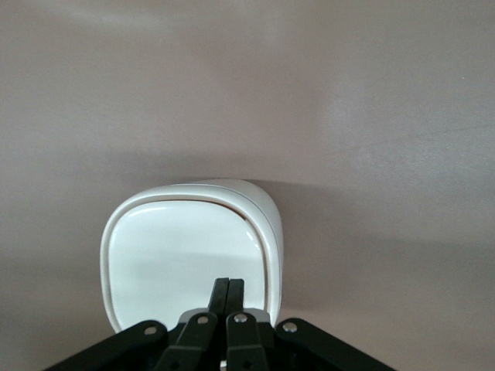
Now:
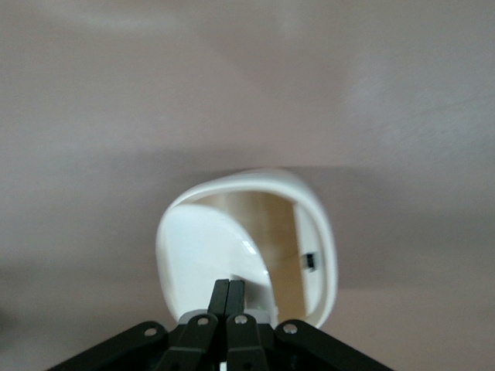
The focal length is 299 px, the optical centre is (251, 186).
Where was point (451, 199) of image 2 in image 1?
[417, 229]
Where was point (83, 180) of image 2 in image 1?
[49, 173]
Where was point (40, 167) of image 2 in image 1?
[6, 155]
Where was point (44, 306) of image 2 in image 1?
out of view
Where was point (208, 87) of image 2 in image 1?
[184, 92]
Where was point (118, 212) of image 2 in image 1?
[81, 209]
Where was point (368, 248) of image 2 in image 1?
[331, 271]
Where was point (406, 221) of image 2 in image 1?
[371, 247]
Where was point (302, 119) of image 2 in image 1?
[275, 133]
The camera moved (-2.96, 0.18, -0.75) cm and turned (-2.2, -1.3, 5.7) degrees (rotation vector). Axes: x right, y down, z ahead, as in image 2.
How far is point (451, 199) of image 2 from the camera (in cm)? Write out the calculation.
In image 1: (417, 229)
Lens distortion: small
With the camera's turn undone = (417, 229) rotated by (2.2, 1.3, -5.7) degrees = (428, 201)
Shift in x = 428 - 451 = -23 px
Pixels from centre = 428 - 251 = 177 px
Depth = (focal length × move right - pixels from centre × move ahead) / shift = (299 × (-2.96) - 177 × (-0.75)) / (-23) = (-885.04 - (-132.75)) / (-23) = -752.29 / (-23) = 32.7 cm
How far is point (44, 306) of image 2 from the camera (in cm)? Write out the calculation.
In image 1: out of view, so can't triangulate
Estimated depth ≈ 42.8 cm
